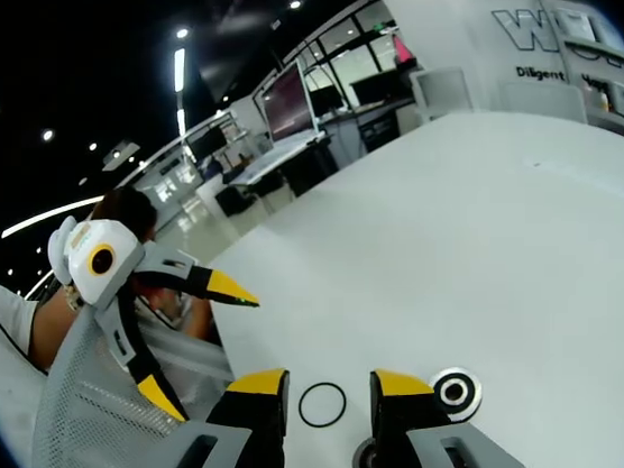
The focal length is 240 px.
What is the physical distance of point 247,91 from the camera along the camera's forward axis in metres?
4.639

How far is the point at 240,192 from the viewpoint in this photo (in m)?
3.848

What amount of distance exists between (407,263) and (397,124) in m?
2.225

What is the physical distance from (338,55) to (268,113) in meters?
3.479

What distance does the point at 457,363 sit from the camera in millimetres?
140

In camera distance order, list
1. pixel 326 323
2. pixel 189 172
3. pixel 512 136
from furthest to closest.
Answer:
pixel 189 172
pixel 512 136
pixel 326 323

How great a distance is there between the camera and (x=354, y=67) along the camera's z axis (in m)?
3.109

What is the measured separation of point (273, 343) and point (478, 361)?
0.689 feet

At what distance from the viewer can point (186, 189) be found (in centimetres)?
475.2

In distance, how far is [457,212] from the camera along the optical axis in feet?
0.955

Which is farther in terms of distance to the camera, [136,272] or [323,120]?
[323,120]

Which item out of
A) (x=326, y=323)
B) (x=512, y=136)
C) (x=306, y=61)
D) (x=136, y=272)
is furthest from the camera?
(x=306, y=61)

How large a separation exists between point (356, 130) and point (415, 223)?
1948mm

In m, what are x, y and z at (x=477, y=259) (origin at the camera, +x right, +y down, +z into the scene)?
(0.179, 0.025, 0.211)

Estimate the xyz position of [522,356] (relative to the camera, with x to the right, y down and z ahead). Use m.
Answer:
(0.163, 0.092, 0.110)

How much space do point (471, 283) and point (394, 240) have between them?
4.97 inches

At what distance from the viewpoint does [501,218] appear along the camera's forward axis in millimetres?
239

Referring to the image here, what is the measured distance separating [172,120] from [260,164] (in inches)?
189.43

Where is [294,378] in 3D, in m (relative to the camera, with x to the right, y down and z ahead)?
(-0.019, 0.137, 0.196)

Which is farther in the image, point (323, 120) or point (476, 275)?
point (323, 120)

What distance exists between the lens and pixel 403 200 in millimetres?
381

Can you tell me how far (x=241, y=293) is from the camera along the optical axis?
19.1 centimetres

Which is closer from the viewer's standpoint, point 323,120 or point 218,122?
point 323,120
